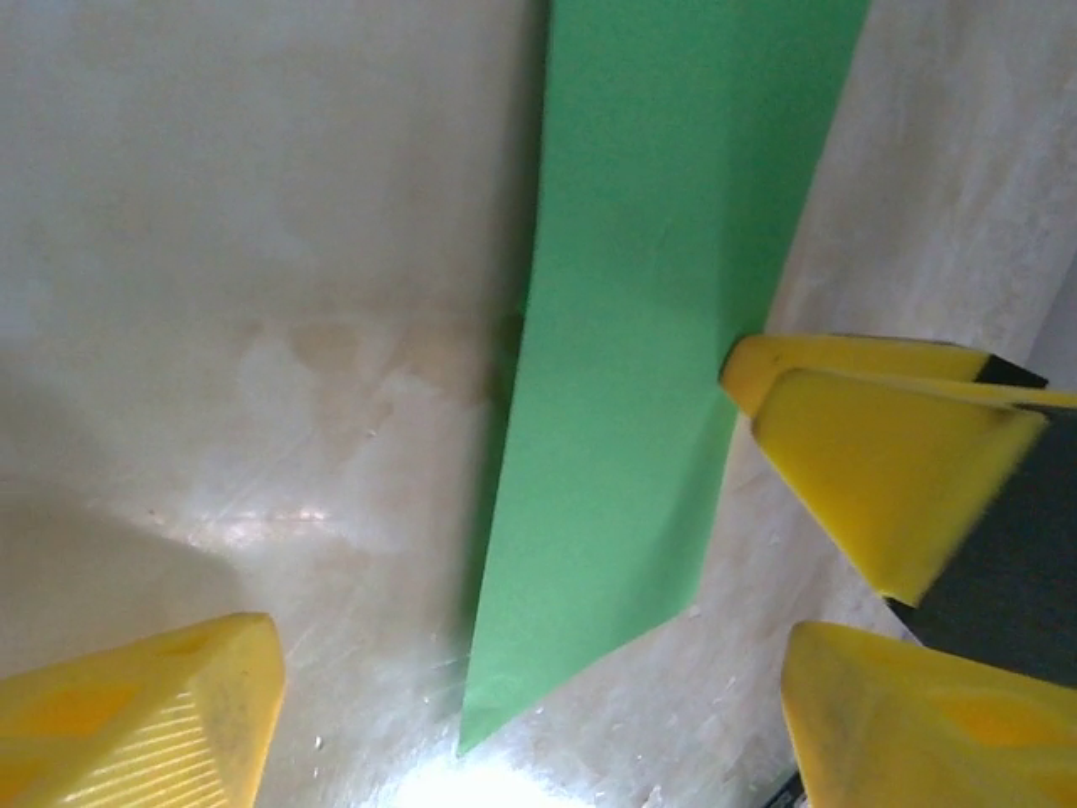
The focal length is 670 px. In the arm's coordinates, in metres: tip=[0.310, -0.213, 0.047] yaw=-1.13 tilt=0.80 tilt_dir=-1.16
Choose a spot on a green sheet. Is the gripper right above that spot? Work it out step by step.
Green sheet: pixel (685, 118)
Spot straight below the gripper: (399, 550)
Gap right in the picture ~ 0.068 m
Gap up in the picture ~ 0.065 m
Picture right, in the arm's axes = (cos(yaw), sin(yaw)) = (cos(-1.13), sin(-1.13)) = (0.427, -0.904)
Picture up, in the arm's axes = (-sin(yaw), cos(yaw)) = (0.904, 0.427)
Move = gap right * picture right + gap up * picture up = 0.068 * (0.427, -0.904) + 0.065 * (0.904, 0.427) = (0.088, -0.034) m
New position = tip + move = (0.310, -0.213) + (0.088, -0.034) = (0.398, -0.247) m
Length of the move = sqrt(0.088**2 + (-0.034)**2) = 0.094 m
Lined up (within 0.02 m)? 0.094 >= 0.02, so no
